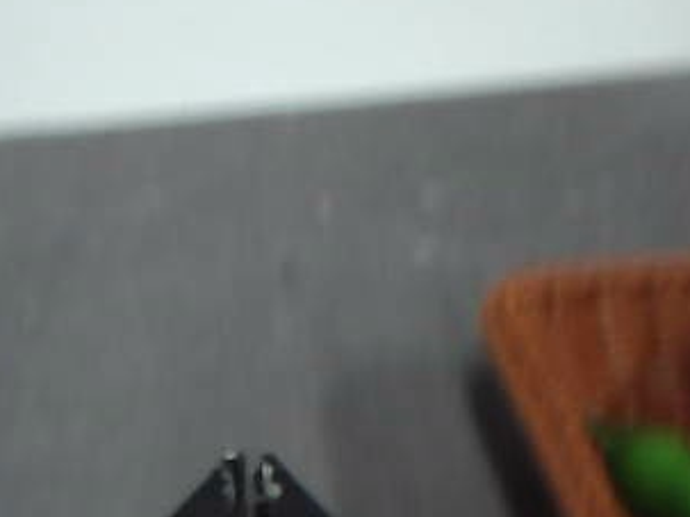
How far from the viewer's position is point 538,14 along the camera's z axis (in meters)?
0.800

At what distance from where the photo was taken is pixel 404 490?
1.299 feet

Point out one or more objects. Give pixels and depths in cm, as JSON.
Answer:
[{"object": "wicker basket", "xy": [643, 408], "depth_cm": 41.6}]

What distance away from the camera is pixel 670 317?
0.416 m

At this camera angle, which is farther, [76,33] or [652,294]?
[76,33]

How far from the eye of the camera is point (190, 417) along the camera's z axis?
441mm

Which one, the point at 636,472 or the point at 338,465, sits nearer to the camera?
the point at 636,472

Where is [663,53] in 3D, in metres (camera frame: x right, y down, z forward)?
(0.244, -0.158, 0.830)

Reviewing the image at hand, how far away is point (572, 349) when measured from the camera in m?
0.412

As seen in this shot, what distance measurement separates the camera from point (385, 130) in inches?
29.08

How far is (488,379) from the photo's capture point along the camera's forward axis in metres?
0.460

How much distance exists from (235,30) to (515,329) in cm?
46.0

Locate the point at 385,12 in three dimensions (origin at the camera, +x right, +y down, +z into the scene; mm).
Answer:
(30, -183, 780)

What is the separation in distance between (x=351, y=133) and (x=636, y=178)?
0.200 meters

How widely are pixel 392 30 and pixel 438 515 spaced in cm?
48.4

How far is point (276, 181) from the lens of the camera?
66.7 centimetres

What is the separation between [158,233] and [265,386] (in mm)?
178

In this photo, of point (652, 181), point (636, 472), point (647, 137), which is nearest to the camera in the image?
point (636, 472)
